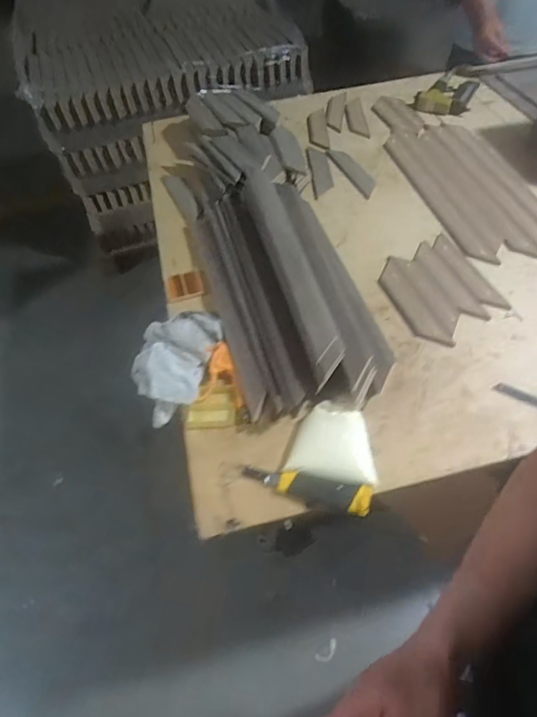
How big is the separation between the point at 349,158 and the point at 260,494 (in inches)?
36.27

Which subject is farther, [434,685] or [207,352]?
[207,352]

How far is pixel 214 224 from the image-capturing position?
37.39 inches

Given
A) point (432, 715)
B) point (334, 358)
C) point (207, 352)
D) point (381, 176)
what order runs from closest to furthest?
point (432, 715) < point (334, 358) < point (207, 352) < point (381, 176)

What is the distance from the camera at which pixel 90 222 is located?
6.857 ft

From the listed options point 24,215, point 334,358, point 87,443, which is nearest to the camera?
point 334,358

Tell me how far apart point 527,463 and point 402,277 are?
541 mm

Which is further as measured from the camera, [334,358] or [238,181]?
[238,181]

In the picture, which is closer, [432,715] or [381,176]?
[432,715]

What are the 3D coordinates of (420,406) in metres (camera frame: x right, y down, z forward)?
(0.241, 0.076, 0.718)

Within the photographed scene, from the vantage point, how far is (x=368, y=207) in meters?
1.059

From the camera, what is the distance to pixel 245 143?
1133 millimetres

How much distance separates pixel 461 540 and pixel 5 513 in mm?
1427

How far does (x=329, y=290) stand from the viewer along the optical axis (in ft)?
2.607

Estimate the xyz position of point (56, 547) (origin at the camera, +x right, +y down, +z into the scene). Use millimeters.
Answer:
(-694, 618, 1485)

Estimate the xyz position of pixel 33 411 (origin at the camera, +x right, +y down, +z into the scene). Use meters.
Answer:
(-0.864, 0.194, 1.668)

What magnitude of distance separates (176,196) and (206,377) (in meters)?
0.652

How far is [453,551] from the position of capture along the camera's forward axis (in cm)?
119.1

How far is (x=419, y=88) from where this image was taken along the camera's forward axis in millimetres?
1435

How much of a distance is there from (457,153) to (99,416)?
4.661 feet

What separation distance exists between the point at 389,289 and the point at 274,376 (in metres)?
0.327

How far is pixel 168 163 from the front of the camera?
1237 mm

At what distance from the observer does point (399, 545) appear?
48.01 inches
